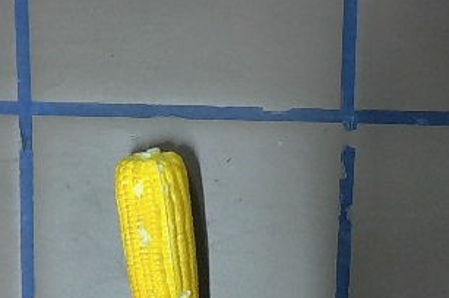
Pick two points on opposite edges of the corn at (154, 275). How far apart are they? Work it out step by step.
Real size ≈ 4.6 cm
Edges: (129, 279), (197, 270)
Size in pixels = √((197 - 129)² + (279 - 270)²) = 69 px
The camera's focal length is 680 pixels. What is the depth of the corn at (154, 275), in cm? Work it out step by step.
Distance from the camera = focal length × real size / size in pixels = 680 × 4.6 / 69 = 45.3 cm
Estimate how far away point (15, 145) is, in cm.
48.8
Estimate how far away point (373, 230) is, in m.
0.486
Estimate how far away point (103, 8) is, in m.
0.475
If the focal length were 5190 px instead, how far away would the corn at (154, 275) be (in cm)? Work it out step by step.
Distance from the camera = focal length × real size / size in pixels = 5190 × 4.6 / 69 = 346.0 cm
